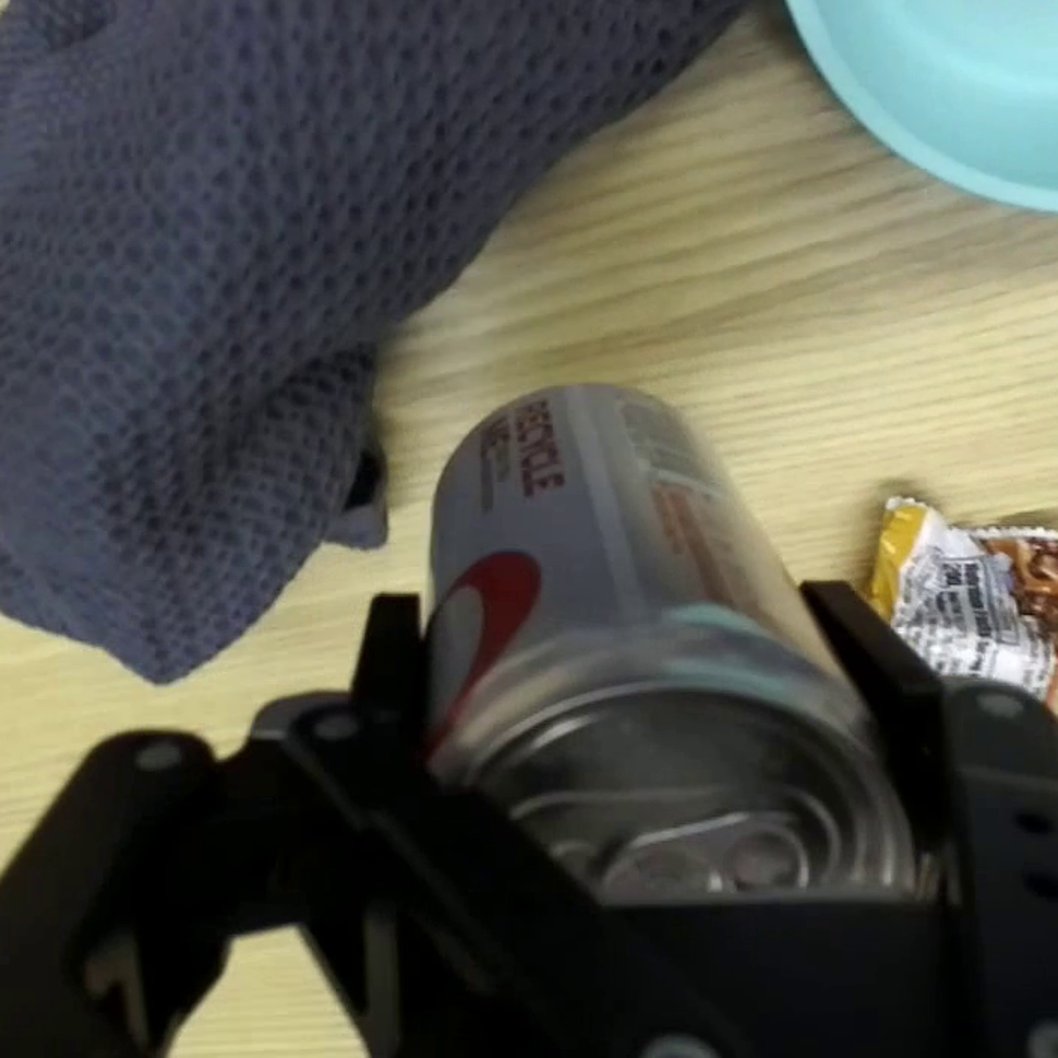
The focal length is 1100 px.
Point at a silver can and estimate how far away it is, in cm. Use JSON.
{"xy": [647, 710], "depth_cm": 11.7}
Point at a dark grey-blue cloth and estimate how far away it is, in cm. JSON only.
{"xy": [211, 175], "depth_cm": 17.5}
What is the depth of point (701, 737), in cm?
11.8
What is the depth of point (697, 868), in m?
0.12
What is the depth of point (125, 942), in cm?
9.7
